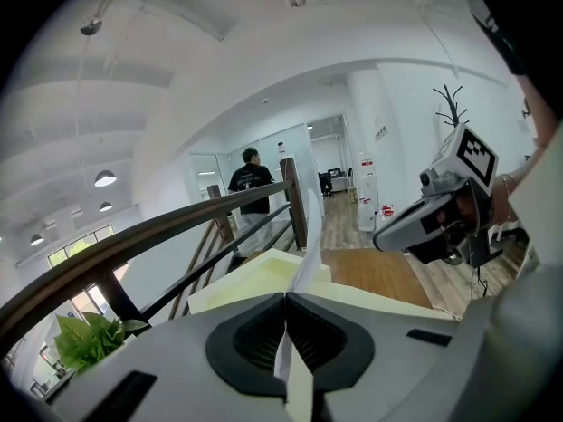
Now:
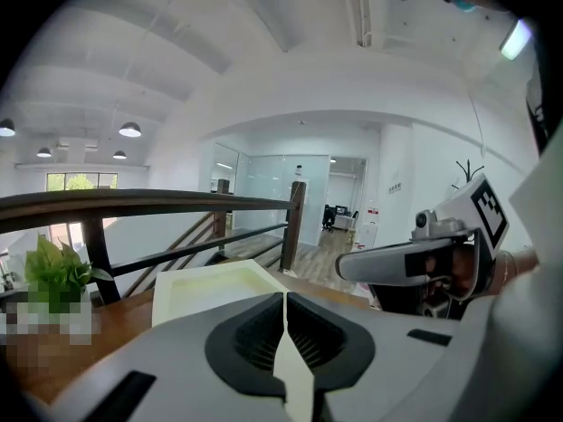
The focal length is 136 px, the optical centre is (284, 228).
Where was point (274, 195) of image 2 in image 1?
hidden
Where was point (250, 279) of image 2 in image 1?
[277, 267]
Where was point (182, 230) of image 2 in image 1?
[193, 248]
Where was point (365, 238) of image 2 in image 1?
[368, 192]
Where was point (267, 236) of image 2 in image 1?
[274, 223]
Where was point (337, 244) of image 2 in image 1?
[342, 207]
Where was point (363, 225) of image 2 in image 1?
[362, 180]
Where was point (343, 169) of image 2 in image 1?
[323, 132]
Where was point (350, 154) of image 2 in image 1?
[324, 114]
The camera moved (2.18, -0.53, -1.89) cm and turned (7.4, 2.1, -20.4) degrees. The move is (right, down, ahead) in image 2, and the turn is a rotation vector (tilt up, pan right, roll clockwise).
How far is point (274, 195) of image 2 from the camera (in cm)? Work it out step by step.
In image 1: hidden, so can't triangulate
Depth by eye ≈ 387.5 cm
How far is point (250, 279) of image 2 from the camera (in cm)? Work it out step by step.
In image 1: (277, 267)
Lens distortion: small
With the camera's turn undone = (277, 267) rotated by (-7.4, -2.1, 20.4) degrees = (255, 281)
Shift in x = 255 − 250 = 5 px, too small to triangulate
Depth by eye ≈ 41.5 cm
